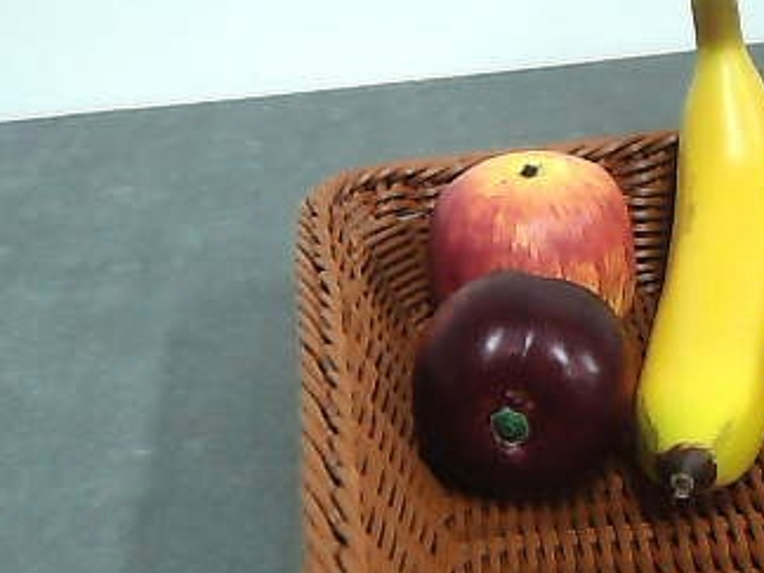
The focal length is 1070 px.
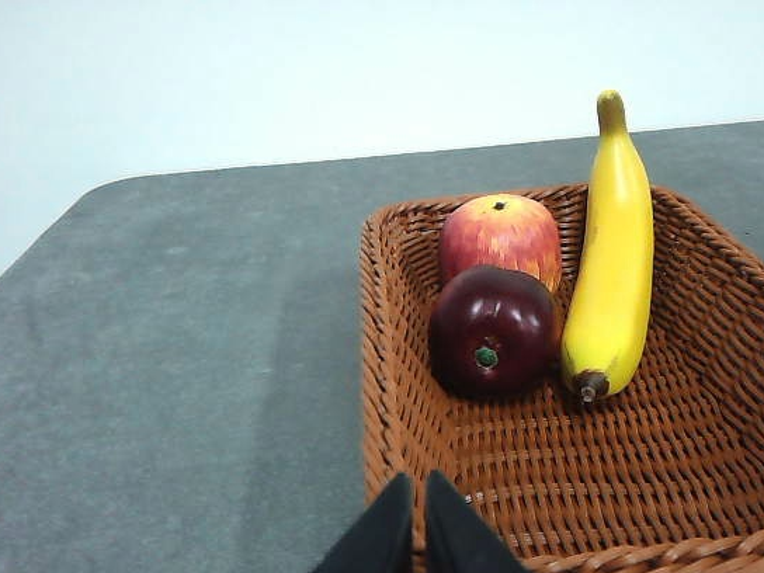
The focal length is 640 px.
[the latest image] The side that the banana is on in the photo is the right.
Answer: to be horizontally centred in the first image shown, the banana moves left.
